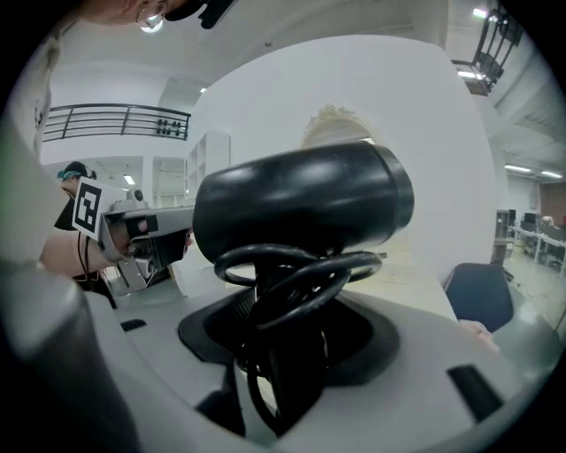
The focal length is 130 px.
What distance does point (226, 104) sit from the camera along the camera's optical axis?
3.865 feet

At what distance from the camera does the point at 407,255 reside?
46.2cm

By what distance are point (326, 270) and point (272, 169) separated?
2.59 inches

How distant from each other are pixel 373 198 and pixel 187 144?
3390mm

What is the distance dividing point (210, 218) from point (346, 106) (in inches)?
31.71

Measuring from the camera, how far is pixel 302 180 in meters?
0.073

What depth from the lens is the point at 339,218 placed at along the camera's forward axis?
75 mm

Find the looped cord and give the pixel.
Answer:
(292, 274)

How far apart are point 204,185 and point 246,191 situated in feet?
0.113

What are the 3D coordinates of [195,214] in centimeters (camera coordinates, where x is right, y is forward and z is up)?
(-6.3, 8.3, 0.6)

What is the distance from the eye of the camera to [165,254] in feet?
0.545

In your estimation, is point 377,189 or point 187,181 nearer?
point 377,189

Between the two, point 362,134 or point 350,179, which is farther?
point 362,134

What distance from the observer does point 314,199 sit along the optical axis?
72mm

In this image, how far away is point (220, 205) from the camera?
77mm

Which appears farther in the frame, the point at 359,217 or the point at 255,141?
the point at 255,141

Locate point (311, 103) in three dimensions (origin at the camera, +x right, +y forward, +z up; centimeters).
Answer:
(15.4, 61.1, 69.5)

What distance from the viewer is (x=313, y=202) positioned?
0.072 meters
